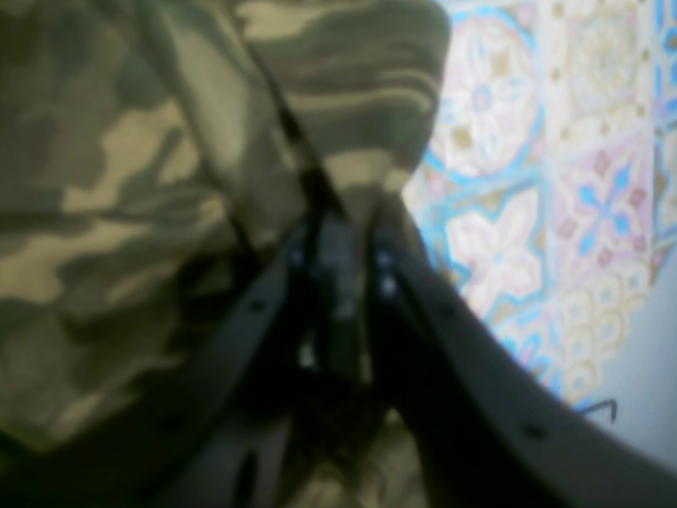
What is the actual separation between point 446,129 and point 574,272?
137 mm

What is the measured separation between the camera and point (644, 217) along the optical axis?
305 mm

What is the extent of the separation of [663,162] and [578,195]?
8.1 centimetres

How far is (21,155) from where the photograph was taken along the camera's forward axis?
0.145m

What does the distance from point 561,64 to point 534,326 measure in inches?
6.16

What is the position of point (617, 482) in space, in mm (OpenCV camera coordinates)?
(31, 26, 48)

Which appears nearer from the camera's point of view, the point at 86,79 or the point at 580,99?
the point at 86,79

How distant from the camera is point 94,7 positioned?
143 millimetres

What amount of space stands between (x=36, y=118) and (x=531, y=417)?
0.535 feet

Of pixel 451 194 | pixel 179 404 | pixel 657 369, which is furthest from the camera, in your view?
pixel 657 369

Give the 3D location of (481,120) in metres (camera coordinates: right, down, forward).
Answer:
(0.077, -0.071, 0.239)

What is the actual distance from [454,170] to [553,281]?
0.107 meters

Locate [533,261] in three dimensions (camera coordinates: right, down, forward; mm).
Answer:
(120, 5, 272)

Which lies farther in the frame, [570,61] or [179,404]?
[570,61]

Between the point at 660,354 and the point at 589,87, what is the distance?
22.2cm

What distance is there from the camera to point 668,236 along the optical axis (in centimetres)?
31.9

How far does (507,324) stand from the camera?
0.895 ft

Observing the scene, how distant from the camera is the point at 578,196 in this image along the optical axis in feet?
0.906

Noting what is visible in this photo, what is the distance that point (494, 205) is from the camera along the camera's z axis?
252 mm

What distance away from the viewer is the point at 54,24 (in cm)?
14.1

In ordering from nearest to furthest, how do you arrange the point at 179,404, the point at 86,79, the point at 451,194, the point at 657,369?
the point at 179,404
the point at 86,79
the point at 451,194
the point at 657,369

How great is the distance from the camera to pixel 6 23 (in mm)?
138

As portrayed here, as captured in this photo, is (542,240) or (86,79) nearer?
(86,79)
